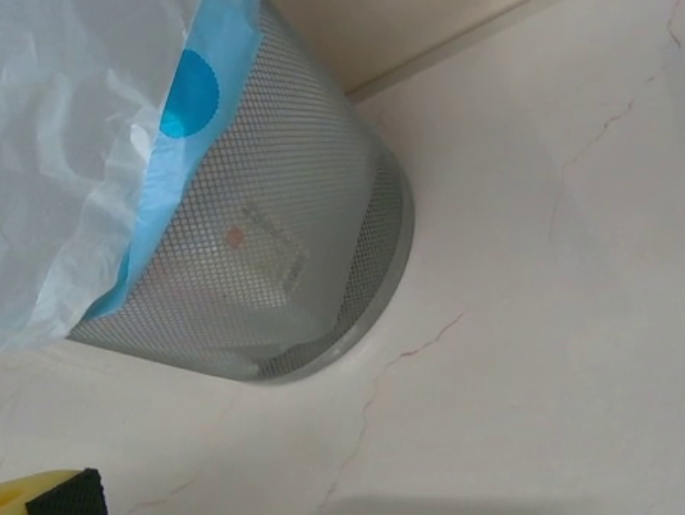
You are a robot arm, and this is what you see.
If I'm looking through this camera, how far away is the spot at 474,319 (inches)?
~14.1 inches
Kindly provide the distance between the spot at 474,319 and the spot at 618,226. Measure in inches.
~3.9 inches
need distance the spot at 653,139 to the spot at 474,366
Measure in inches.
~6.7 inches
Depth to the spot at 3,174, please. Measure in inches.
~8.2 inches
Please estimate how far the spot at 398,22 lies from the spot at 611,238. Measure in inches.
~10.2 inches
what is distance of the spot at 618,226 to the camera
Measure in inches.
~13.0 inches
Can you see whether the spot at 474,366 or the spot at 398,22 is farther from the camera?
the spot at 398,22
